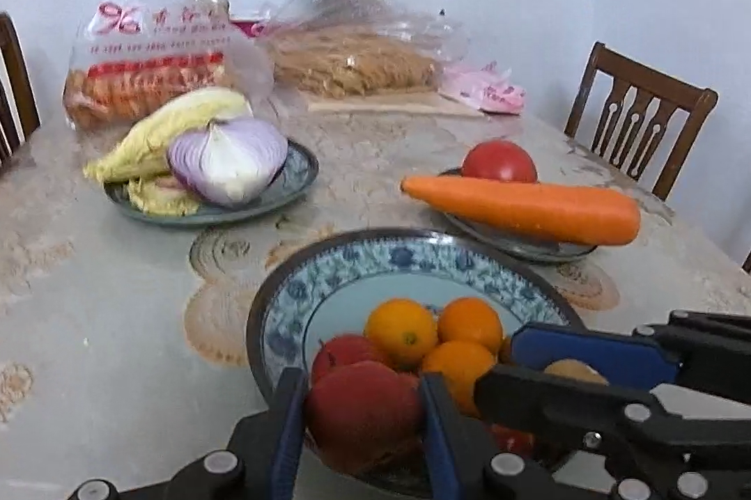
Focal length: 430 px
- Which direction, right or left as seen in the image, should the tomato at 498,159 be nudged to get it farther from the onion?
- right
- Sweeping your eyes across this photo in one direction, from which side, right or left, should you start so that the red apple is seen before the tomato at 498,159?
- left
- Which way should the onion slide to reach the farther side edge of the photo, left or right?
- right
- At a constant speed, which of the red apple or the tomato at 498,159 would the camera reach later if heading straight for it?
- the tomato
